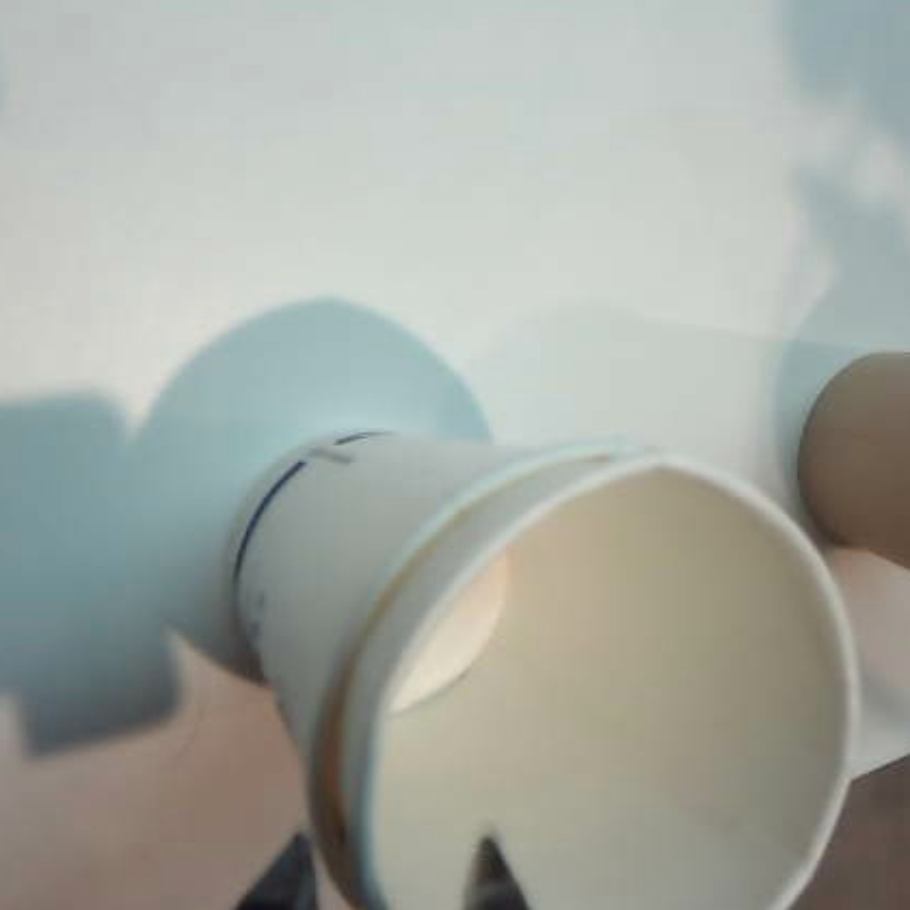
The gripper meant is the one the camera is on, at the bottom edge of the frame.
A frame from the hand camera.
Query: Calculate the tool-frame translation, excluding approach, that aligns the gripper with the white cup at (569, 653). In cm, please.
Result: Right 2.4cm / down 4.5cm
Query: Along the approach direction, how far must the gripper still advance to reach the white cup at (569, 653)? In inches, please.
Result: 3.5in
